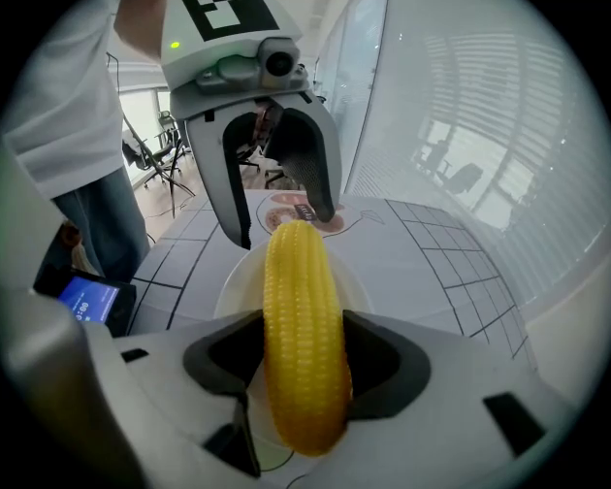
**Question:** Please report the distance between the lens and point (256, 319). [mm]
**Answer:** Looks like 78 mm.

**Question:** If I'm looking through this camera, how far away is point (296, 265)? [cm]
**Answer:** Looks like 9.7 cm.

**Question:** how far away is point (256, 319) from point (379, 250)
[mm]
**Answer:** Roughly 164 mm in a straight line.

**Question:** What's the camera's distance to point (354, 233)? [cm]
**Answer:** Depth: 19.7 cm.

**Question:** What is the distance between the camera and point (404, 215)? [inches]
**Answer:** Roughly 9.7 in.

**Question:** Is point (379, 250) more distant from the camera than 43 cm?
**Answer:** no

